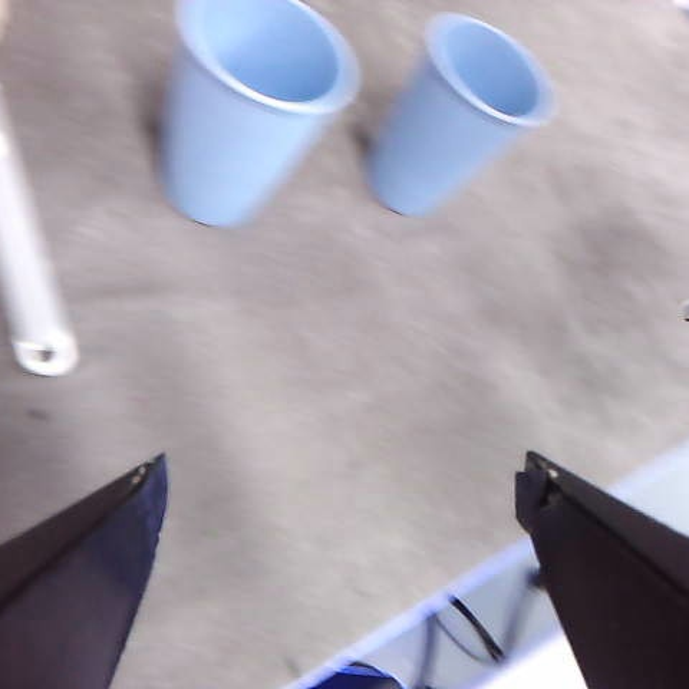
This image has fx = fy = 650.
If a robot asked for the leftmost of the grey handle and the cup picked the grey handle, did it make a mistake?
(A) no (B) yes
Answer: (A) no
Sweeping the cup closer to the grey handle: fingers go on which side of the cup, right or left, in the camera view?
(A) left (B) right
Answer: (B) right
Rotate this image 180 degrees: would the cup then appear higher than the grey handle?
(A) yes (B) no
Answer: (B) no
